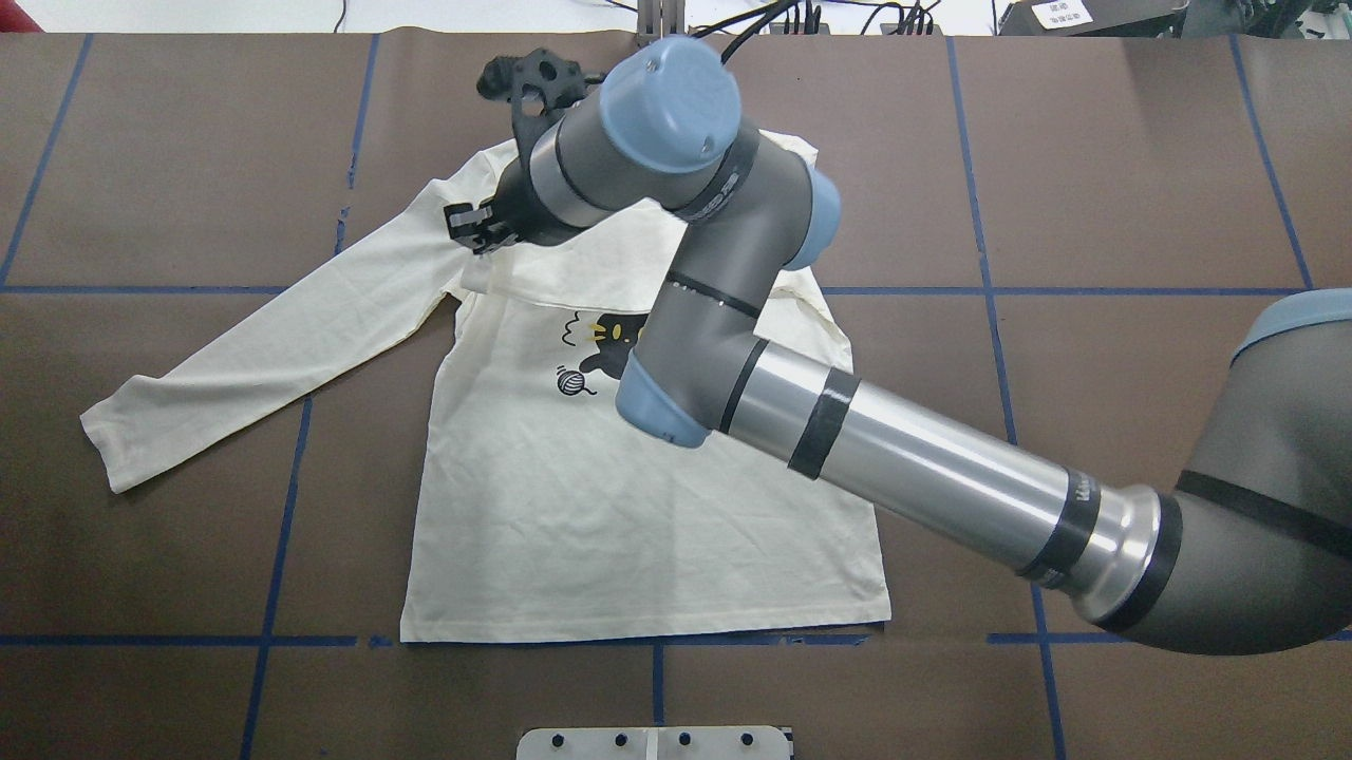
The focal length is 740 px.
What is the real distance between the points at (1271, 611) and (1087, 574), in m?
0.093
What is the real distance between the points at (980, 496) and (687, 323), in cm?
22.1
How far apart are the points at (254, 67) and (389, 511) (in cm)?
67.4
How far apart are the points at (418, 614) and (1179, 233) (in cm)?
101.2
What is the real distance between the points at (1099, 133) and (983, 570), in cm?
61.3
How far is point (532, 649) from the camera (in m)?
0.753
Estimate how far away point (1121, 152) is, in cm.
98.0
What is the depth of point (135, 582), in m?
0.768
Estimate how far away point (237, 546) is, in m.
0.789
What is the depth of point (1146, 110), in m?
1.002
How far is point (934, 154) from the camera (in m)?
0.976
